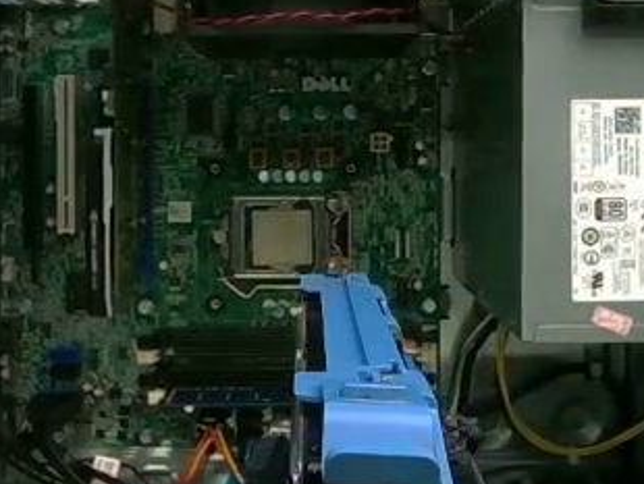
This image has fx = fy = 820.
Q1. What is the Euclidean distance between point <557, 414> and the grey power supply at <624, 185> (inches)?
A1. approx. 7.9 inches

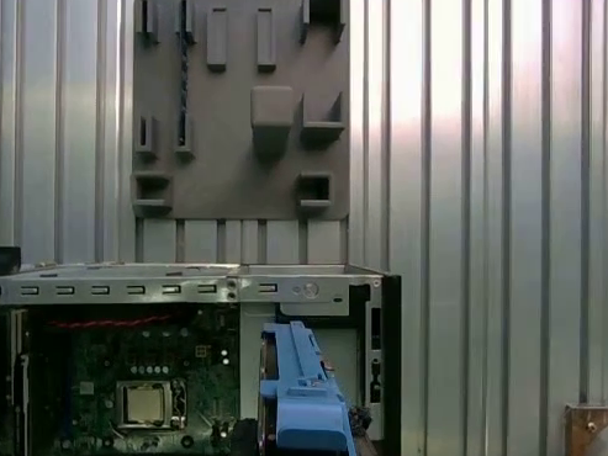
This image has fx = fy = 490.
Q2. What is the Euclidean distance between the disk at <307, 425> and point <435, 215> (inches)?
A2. approx. 15.5 inches

